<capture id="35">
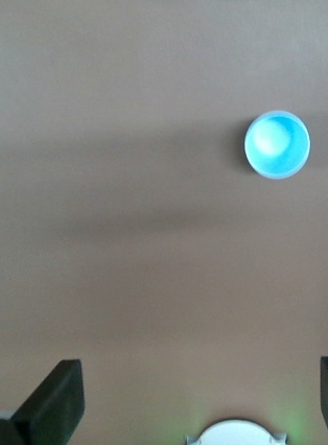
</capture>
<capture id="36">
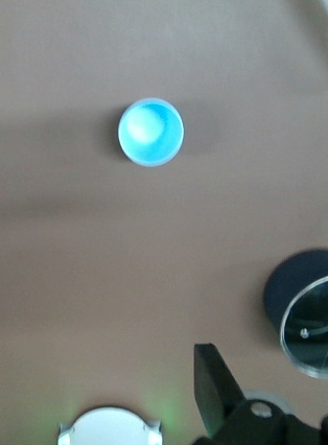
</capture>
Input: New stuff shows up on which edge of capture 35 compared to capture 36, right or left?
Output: left
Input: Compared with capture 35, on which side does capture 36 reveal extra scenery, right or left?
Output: right
